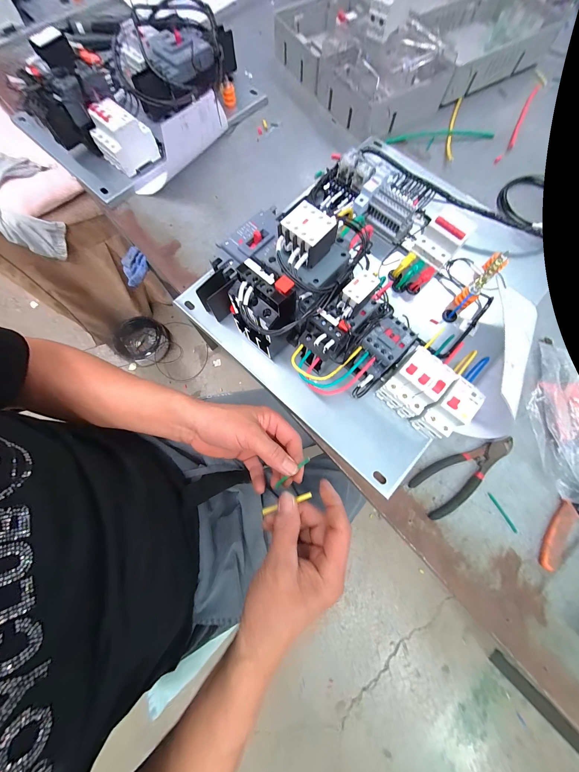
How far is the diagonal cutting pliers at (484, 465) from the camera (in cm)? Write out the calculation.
Edge pixels: (428, 517), (512, 438)
Real size across the line of sight: about 15.8 cm
Apparent size = sqrt((512 - 428)^2 + (517 - 438)^2) = 115 px
Focal length: about 260 px
Distance from the camera = focal length * real size / apparent size = 260 * 15.8 / 115 = 35.7 cm
